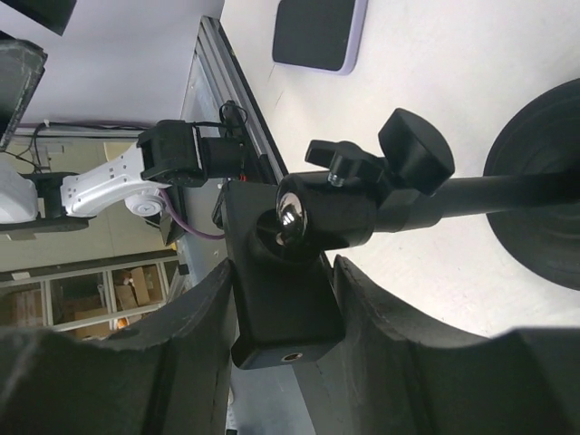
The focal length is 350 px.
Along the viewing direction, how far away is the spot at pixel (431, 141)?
about 4.4 inches

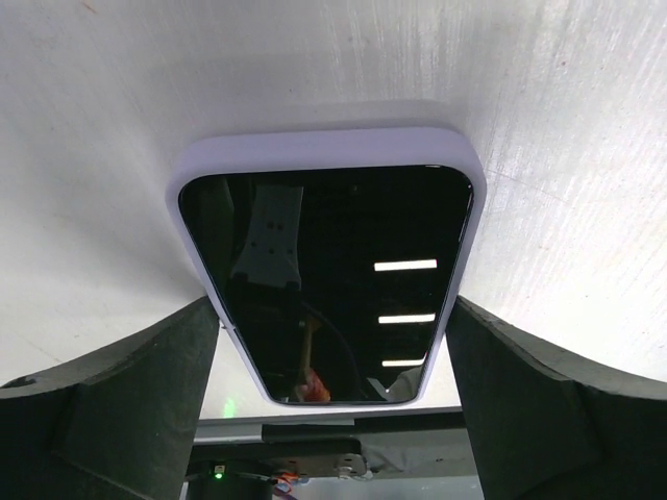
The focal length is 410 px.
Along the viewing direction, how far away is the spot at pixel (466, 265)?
about 4.9 inches

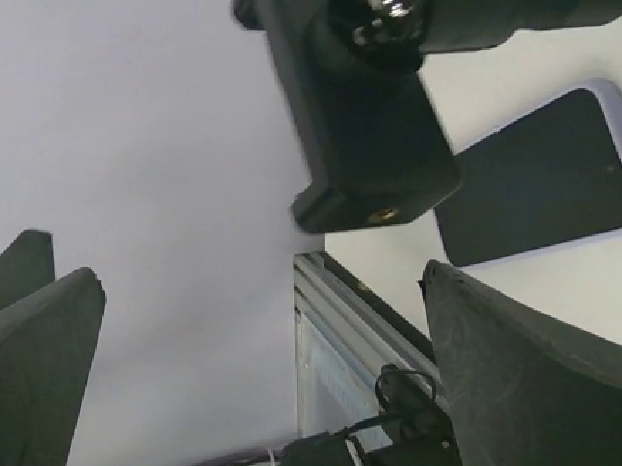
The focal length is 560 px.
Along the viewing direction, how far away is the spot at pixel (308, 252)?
about 26.7 inches

